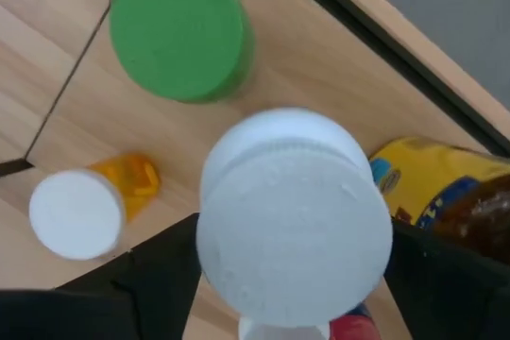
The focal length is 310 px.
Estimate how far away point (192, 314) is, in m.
0.29
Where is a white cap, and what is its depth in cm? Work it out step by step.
Position in the image: (76, 204)
Opposite edges: (29, 214), (125, 214)
Apparent size = 125 − 29 = 96 px
Actual size ≈ 4.6 cm
Depth = focal length × actual size ÷ apparent size = 310 × 4.6 ÷ 96 = 14.9 cm
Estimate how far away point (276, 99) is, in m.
0.20
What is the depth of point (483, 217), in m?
0.10
